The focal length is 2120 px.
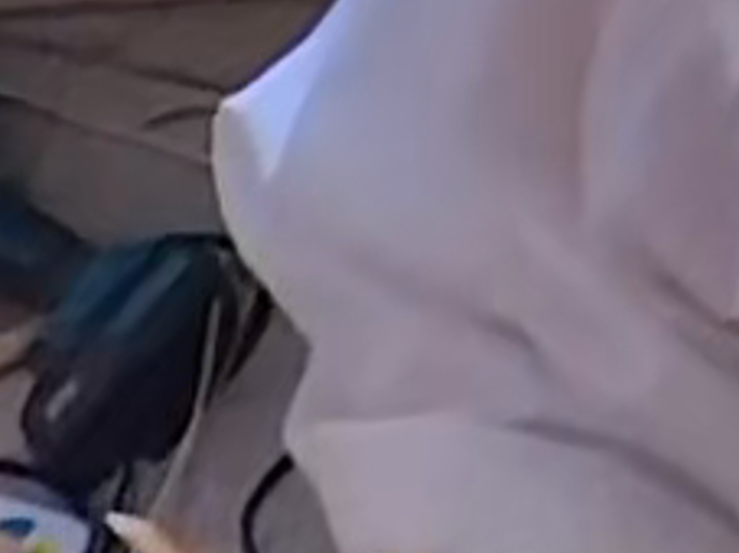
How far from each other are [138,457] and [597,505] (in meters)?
0.54

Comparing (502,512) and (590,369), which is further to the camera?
(502,512)

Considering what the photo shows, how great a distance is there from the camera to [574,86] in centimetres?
32.0

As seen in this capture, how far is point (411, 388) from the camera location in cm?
38.3

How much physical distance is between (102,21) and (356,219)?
593 mm

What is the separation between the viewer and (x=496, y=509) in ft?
1.22

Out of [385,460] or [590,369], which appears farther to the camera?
[385,460]

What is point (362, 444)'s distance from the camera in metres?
0.39

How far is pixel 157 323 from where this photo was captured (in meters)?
0.86

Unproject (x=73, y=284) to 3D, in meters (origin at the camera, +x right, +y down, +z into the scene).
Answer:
(-0.120, 0.003, 0.855)

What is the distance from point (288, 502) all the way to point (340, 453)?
1.555ft

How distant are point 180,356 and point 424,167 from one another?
0.51m

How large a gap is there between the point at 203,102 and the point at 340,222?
574 millimetres

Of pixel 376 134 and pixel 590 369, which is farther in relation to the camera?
pixel 376 134

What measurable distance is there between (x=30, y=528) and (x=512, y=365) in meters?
0.53

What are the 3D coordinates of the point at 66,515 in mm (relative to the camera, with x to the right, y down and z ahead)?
(-124, 98, 866)

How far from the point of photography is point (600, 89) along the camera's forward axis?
318mm

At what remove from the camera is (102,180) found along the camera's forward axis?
0.93 metres

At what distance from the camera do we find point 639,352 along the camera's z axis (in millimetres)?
331

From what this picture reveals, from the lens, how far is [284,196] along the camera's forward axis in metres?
0.39

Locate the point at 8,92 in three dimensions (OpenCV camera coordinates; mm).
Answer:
(-161, -82, 938)
